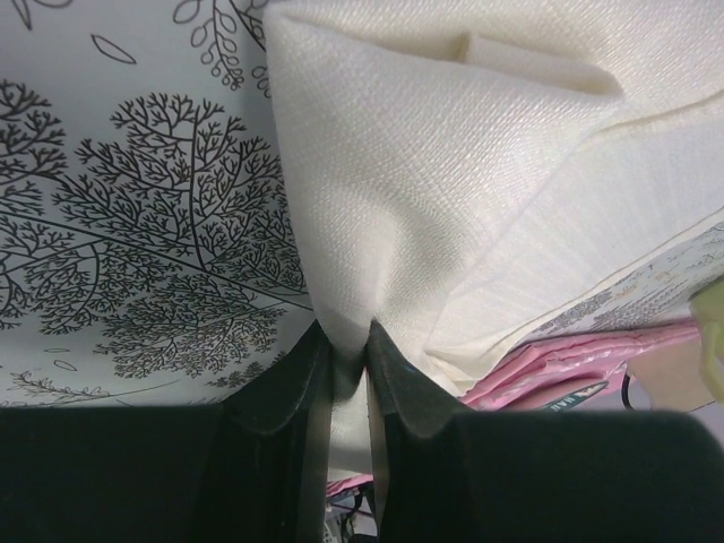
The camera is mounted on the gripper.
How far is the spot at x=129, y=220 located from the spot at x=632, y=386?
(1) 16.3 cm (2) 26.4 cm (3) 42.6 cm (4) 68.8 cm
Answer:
(4) 68.8 cm
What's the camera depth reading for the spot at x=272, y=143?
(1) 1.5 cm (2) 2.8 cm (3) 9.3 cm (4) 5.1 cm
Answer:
(3) 9.3 cm
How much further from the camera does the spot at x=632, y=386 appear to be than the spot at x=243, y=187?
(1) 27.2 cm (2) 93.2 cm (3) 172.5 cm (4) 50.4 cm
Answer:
(4) 50.4 cm
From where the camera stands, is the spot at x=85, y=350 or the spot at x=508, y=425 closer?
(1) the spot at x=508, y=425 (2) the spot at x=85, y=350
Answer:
(1) the spot at x=508, y=425
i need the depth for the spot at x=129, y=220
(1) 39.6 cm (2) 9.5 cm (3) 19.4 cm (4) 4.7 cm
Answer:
(2) 9.5 cm
